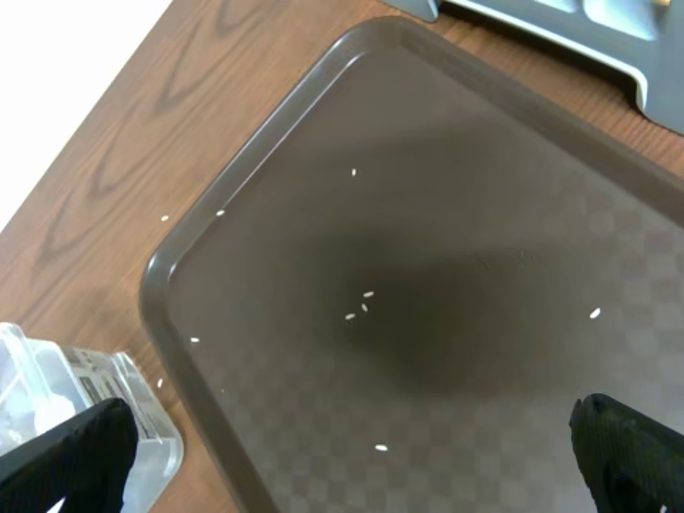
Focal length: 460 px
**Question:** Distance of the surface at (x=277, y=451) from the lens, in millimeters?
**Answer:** about 296 mm

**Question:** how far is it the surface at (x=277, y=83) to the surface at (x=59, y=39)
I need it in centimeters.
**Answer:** about 24.6 cm

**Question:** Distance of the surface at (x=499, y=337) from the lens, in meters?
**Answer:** about 0.250 m

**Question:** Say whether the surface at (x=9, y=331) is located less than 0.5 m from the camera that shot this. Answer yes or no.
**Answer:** yes

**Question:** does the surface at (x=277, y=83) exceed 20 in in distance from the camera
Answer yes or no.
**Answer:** no

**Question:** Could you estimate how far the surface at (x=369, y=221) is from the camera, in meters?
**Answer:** about 0.308 m

